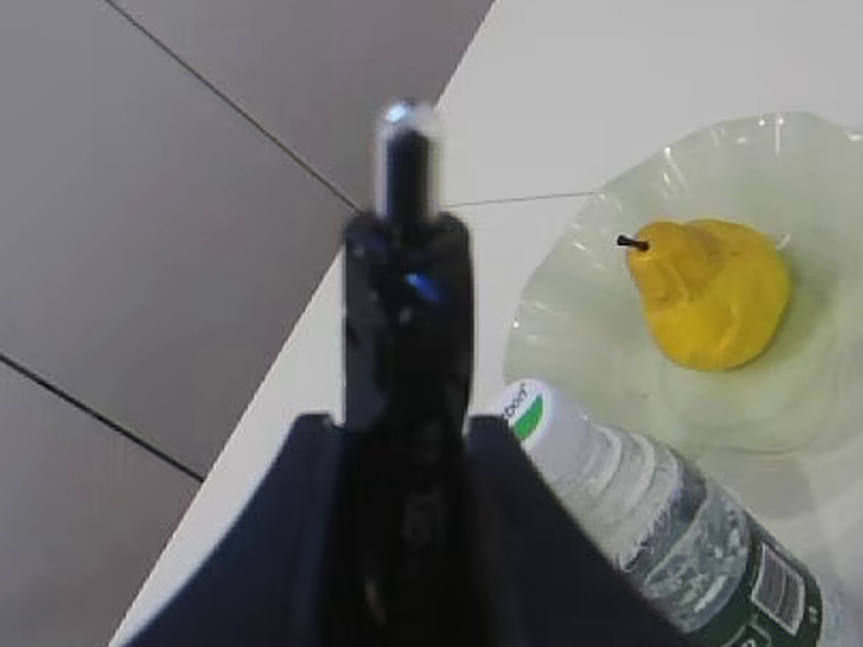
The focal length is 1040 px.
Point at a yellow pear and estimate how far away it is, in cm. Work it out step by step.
Pixel: (714, 287)
Edges: (691, 222), (741, 364)
Size in pixels = sqrt((741 - 691)^2 + (364 - 222)^2) = 151 px
Real size ≈ 7.1 cm
Distance from the camera = focal length * real size / size in pixels = 1040 * 7.1 / 151 = 48.9 cm
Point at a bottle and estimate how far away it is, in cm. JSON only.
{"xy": [671, 528], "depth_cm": 34.1}
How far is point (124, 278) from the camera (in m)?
1.280
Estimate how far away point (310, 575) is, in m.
0.083
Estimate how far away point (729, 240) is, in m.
0.502
